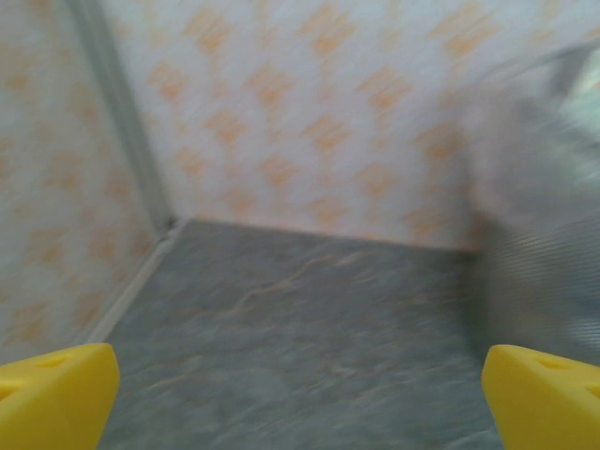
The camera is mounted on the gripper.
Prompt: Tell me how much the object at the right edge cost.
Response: Can't tell its price from the photo.

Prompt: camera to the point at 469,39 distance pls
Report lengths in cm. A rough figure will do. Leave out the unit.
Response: 37

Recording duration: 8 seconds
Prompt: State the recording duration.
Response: The recording duration is 8 seconds.

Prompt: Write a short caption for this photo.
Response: Gripper's view of a room corner

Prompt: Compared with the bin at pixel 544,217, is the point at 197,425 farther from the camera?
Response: yes

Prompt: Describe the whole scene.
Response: A blurry view shows the corner of a room with a grey, marbled floor and pale walls patterned in orange. A grey container with a translucent plastic liner stands at the right. Yellow gripper fingers show at the lower left and lower right edges.

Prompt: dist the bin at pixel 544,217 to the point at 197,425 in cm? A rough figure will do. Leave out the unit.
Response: 36

